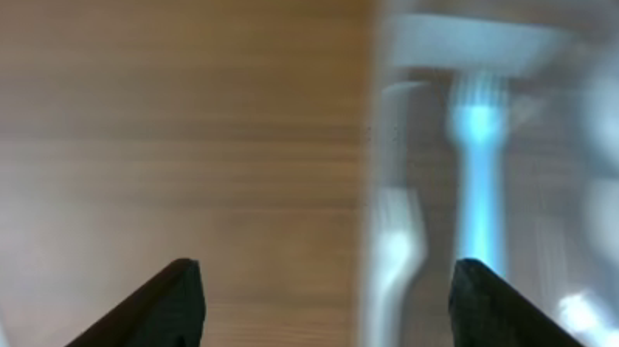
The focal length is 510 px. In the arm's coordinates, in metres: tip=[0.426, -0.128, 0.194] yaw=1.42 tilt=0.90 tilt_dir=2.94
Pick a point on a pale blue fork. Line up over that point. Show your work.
Pale blue fork: at (478, 96)
Where the gripper would land: (306, 323)
Gap right in the picture ≈ 0.115 m
Gap up in the picture ≈ 0.145 m
Picture right, in the arm's axes = (cos(yaw), sin(yaw)) = (cos(1.42), sin(1.42)) = (0.150, 0.989)
Picture up, in the arm's axes = (-sin(yaw), cos(yaw)) = (-0.989, 0.150)
Move = gap right × picture right + gap up × picture up = 0.115 × (0.150, 0.989) + 0.145 × (-0.989, 0.150) = (-0.126, 0.135) m
Target = tip + move = (0.426, -0.128) + (-0.126, 0.135) = (0.300, 0.007) m
Distance to move = √((-0.126)² + 0.135²) = 0.185 m
Lined up before the move (within 0.02 m)? 0.185 ≥ 0.02, so no
